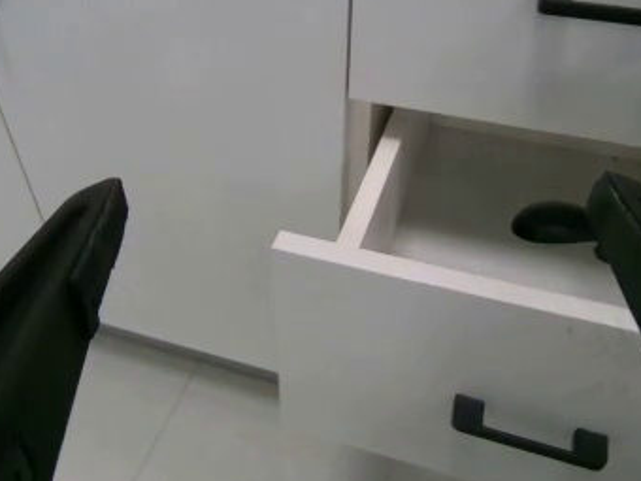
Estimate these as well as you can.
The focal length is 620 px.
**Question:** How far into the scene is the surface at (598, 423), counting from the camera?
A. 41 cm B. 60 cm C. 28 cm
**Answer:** A

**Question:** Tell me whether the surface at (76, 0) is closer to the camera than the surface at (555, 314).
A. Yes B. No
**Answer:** B

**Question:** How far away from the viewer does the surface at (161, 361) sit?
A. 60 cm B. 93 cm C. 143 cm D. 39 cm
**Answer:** B

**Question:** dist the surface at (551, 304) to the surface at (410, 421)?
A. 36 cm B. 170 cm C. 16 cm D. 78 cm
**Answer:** C

